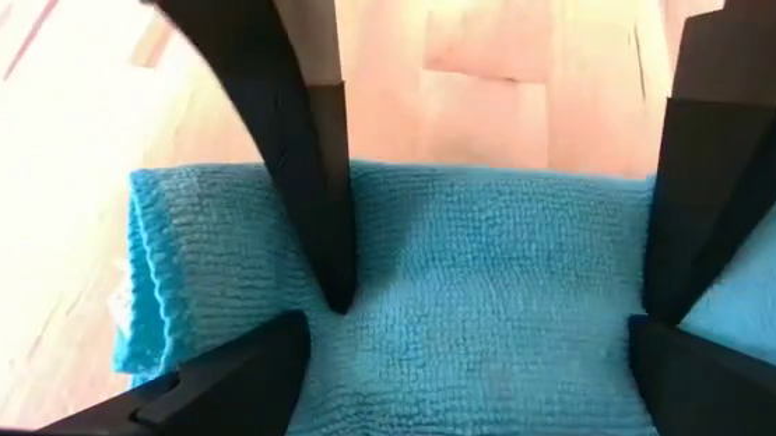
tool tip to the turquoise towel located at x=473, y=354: 0.013 metres
